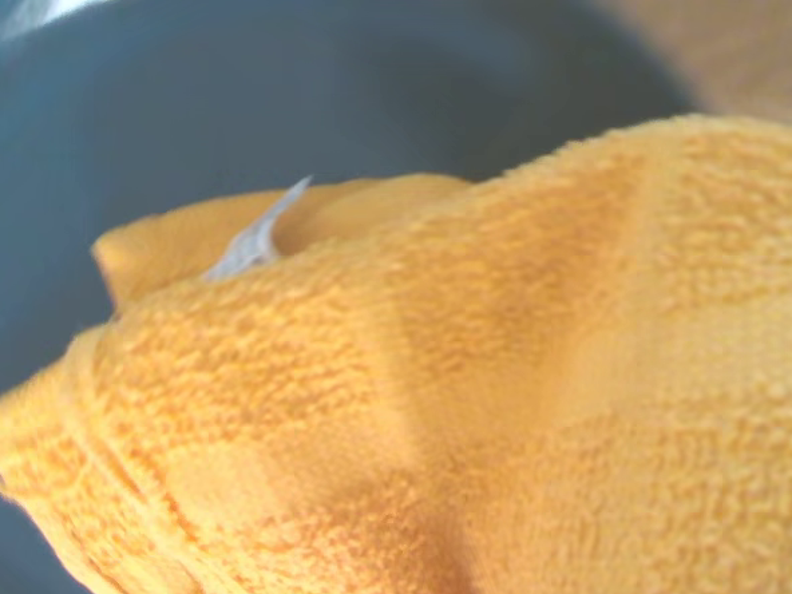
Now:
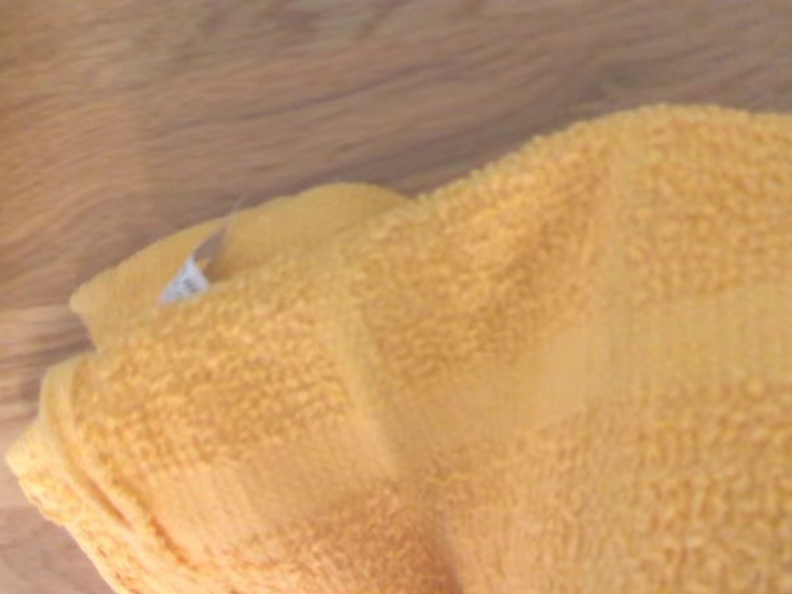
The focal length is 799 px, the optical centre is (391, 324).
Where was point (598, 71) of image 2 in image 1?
out of view
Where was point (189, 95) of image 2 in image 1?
out of view
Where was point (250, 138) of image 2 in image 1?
out of view
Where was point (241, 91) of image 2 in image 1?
out of view
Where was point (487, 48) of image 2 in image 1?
out of view
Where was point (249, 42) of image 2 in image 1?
out of view
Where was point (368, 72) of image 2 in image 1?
out of view
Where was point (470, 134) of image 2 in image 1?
out of view
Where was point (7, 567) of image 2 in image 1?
out of view
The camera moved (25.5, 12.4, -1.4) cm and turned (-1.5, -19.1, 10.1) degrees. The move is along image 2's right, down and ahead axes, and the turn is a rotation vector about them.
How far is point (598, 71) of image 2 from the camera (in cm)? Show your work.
Match in image 1: out of view, so can't triangulate
Depth by eye ≈ 16.6 cm
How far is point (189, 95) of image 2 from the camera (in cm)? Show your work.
Match in image 1: out of view, so can't triangulate
Depth by eye ≈ 18.5 cm
